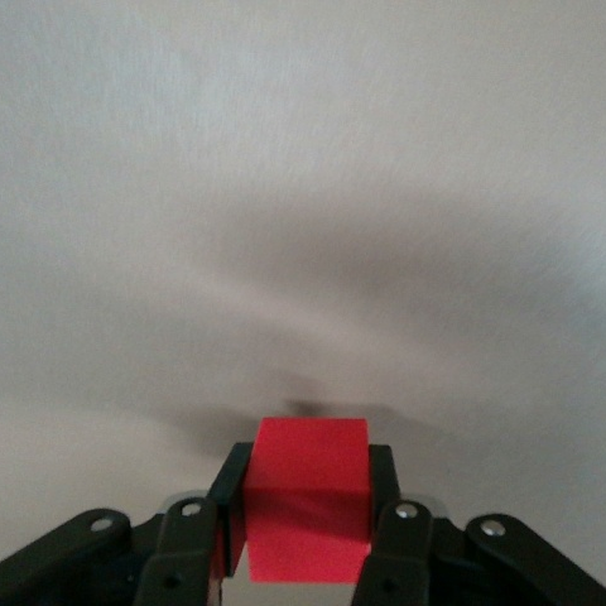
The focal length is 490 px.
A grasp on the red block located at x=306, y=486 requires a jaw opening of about 34 mm.
